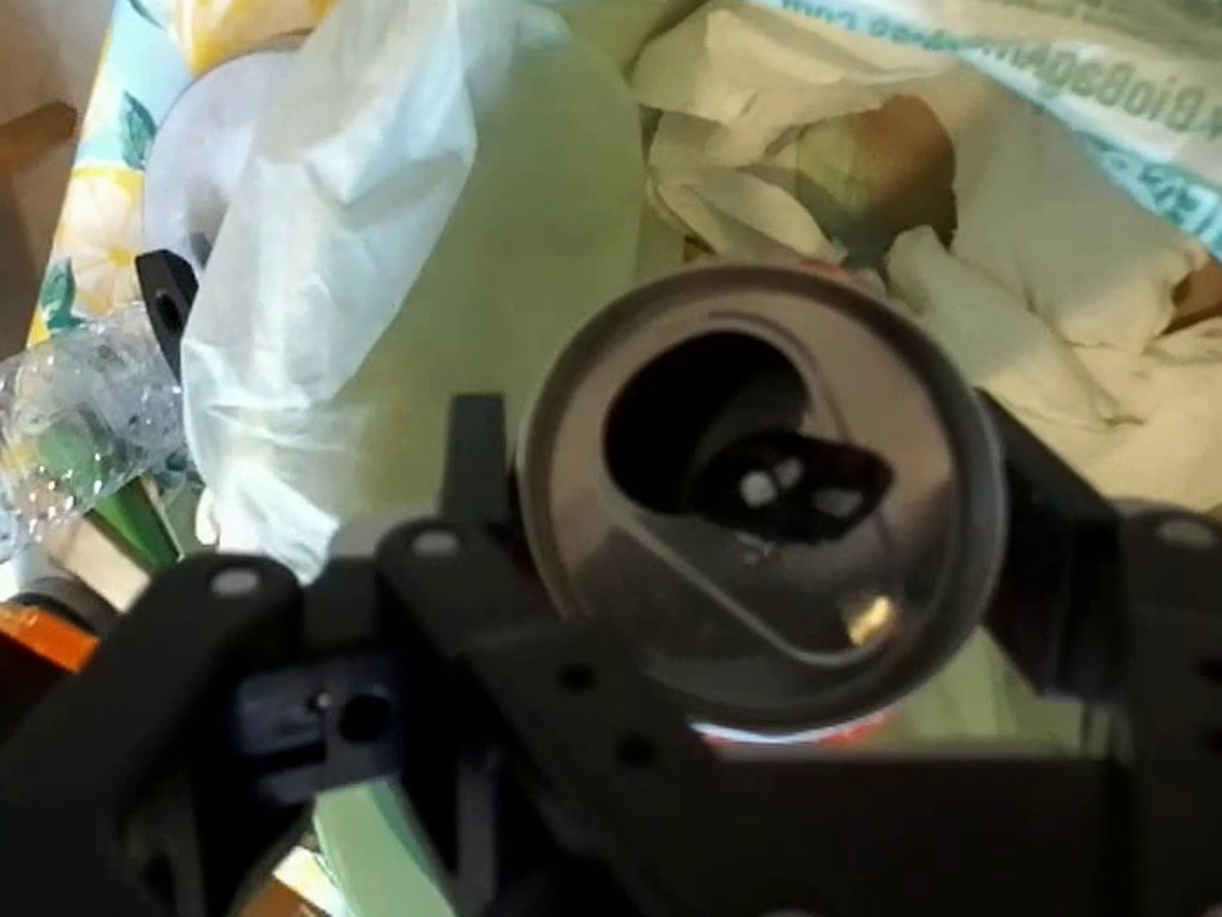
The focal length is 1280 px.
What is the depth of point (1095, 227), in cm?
34.8
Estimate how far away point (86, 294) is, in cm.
55.1
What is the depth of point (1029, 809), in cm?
9.0
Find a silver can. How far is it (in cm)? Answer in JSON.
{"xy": [760, 470], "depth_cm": 13.9}
